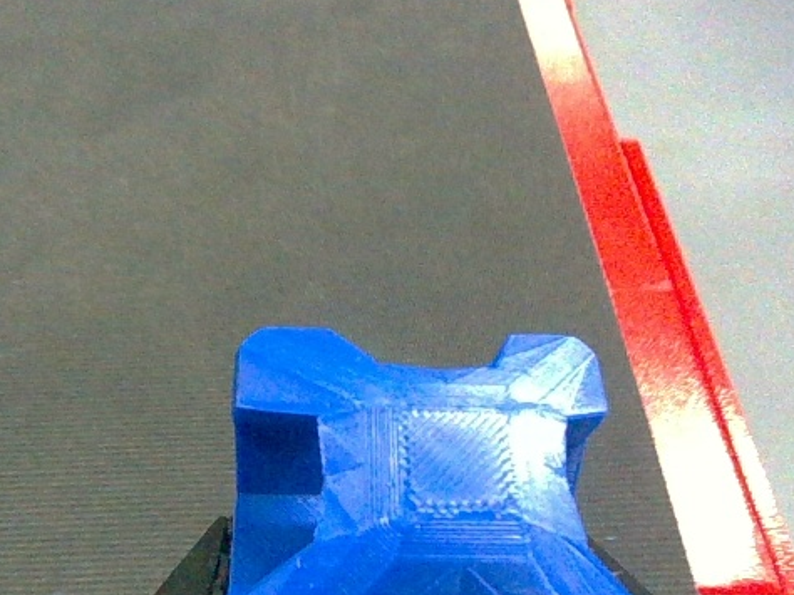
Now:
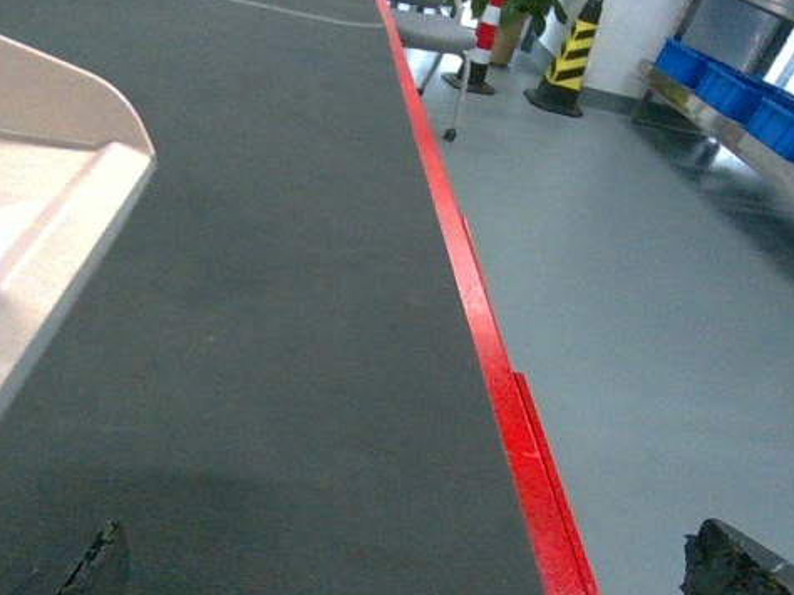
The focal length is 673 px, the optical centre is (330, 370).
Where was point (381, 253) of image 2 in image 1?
out of view
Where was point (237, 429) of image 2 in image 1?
[161, 330]
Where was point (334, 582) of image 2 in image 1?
hidden
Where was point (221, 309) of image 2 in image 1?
[142, 127]
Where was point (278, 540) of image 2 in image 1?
hidden
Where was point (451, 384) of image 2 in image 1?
[512, 183]
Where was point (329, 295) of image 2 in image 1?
[310, 69]
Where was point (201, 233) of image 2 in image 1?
[115, 9]
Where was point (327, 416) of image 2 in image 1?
[305, 279]
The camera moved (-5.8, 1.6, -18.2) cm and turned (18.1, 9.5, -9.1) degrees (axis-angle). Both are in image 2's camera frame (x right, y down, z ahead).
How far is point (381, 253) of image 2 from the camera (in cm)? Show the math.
Same point in image 1: out of view, so can't triangulate
Estimated depth: about 66.5 cm
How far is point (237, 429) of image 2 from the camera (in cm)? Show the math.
Same point in image 1: (161, 330)
Lens distortion: small
With the camera's turn undone = (161, 330) rotated by (-18.1, -9.5, 9.1) degrees = (21, 511)
Parallax in x = 21 - 237 = -216 px
Pixels from centre = 21 - 330 = -309 px
Depth = (focal length * move right - pixels from centre * move ahead) / parallax = (673 * (-5.8) - (-309) * (-18.2)) / (-216) = (-3903.4 - 5623.8) / (-216) = -9527.2 / (-216) = 44.1 cm
